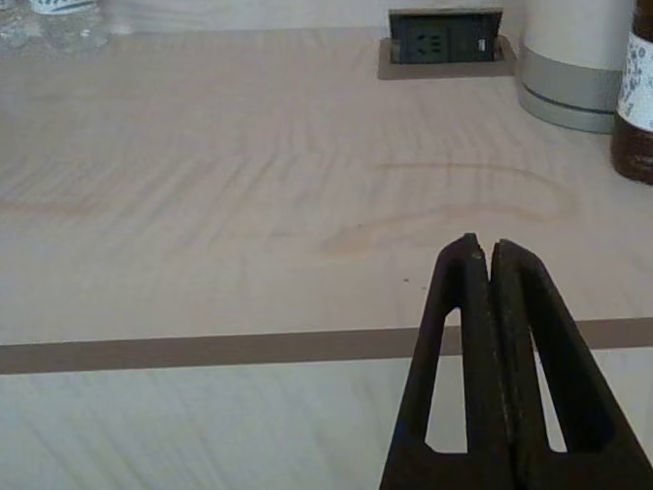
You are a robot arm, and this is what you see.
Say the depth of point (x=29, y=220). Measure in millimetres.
I'd estimate 430 millimetres.

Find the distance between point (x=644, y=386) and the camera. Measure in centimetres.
Close to 30.0 centimetres.

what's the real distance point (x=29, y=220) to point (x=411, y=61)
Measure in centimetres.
About 35.5 centimetres.

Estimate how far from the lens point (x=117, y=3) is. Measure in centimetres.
It's about 73.8 centimetres away.

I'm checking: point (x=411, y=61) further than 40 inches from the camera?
No.

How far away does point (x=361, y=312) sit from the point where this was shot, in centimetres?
That's 31.5 centimetres.

